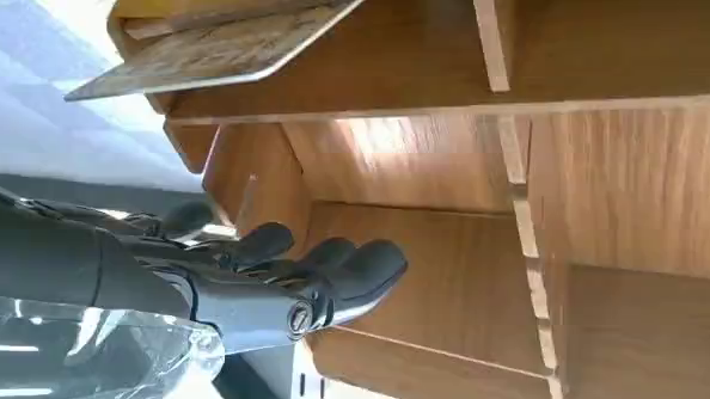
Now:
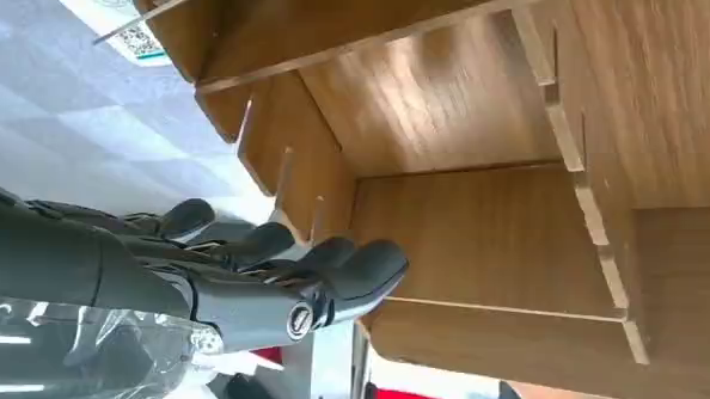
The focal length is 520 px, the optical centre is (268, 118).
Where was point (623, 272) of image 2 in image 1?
[556, 337]
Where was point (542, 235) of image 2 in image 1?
[487, 287]
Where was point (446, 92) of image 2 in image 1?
[409, 148]
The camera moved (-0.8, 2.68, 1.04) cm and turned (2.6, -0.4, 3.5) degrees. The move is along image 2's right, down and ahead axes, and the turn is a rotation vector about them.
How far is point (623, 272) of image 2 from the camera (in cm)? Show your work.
Same point in image 1: (556, 337)
Lens distortion: small
Without the rotation = (556, 337) rotated by (-2.6, 0.4, -3.5) degrees = (580, 348)
Disparity in y = 348 - 272 = 76 px
Pixels from centre = 348 - 118 = 230 px
Depth = (focal length * move down - pixels from centre * move ahead) / disparity = (520 * 2.68 - 230 * 1.04) / 76 = (1393.6 - 239.2) / 76 = 1154.4 / 76 = 15.2 cm
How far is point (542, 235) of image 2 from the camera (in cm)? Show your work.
Same point in image 1: (487, 287)
Lens distortion: small
Without the rotation = (487, 287) rotated by (-2.6, 0.4, -3.5) degrees = (506, 300)
Disparity in y = 300 - 235 = 65 px
Pixels from centre = 300 - 118 = 182 px
Depth = (focal length * move down - pixels from centre * move ahead) / disparity = (520 * 2.68 - 182 * 1.04) / 65 = (1393.6 - 189.28) / 65 = 1204.32 / 65 = 18.5 cm
